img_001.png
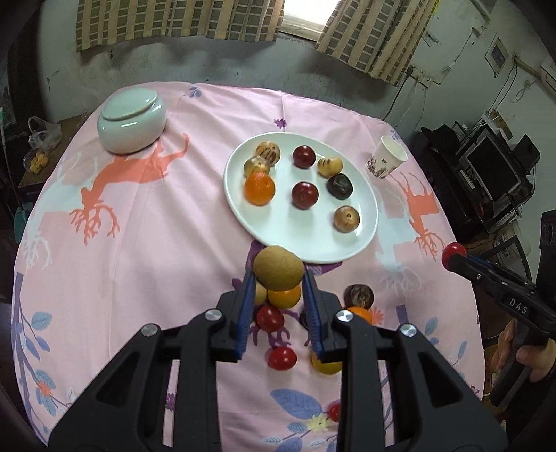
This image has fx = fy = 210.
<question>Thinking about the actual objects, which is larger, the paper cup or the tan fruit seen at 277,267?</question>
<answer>The paper cup.</answer>
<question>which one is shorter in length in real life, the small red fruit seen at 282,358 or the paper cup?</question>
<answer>The small red fruit.</answer>
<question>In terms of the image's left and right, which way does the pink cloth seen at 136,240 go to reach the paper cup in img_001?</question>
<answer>Right.</answer>
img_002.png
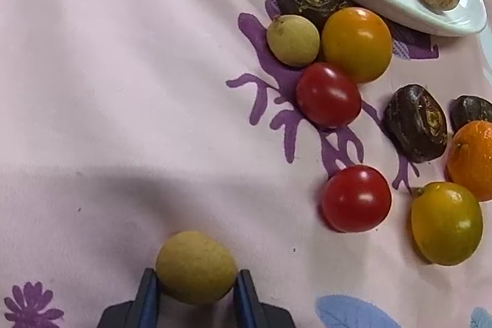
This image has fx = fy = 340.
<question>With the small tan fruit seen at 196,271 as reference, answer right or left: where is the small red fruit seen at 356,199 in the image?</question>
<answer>Right.</answer>
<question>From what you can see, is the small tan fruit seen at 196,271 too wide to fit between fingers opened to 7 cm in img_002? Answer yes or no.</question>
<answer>No.</answer>
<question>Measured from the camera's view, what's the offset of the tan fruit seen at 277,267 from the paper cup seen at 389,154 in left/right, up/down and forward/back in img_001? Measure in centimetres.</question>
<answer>22.2 cm left; 15.8 cm down; 26.0 cm back.</answer>
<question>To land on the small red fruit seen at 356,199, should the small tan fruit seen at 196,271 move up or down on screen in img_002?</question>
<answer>Up.</answer>
